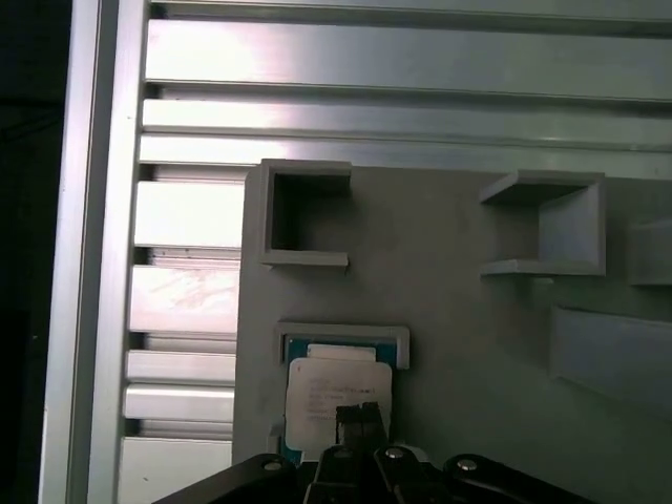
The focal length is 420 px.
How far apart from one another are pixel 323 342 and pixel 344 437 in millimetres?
46

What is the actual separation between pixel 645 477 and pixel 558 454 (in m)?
0.040

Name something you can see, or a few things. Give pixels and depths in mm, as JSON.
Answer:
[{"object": "grey tray", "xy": [471, 347], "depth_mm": 187}, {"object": "cpu", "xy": [324, 383], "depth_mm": 172}]

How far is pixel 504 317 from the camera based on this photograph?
0.188 m

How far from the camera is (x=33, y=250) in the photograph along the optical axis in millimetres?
1015

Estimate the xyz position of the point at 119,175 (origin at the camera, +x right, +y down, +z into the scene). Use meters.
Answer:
(-0.102, -0.038, 0.198)

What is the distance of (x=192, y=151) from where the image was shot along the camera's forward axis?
0.654 ft

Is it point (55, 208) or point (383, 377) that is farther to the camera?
point (55, 208)

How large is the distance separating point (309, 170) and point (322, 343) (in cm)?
7.2

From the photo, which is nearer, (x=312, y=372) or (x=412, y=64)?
(x=312, y=372)

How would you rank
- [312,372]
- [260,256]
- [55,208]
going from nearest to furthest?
1. [260,256]
2. [312,372]
3. [55,208]

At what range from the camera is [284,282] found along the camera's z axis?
188 millimetres

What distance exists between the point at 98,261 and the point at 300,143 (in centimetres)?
11.2

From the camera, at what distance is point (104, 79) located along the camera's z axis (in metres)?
0.201

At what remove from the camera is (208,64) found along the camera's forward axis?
0.657ft

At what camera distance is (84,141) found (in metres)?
0.197

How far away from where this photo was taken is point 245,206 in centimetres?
19.2

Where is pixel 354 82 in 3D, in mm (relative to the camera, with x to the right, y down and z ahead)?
(10, -84, 200)
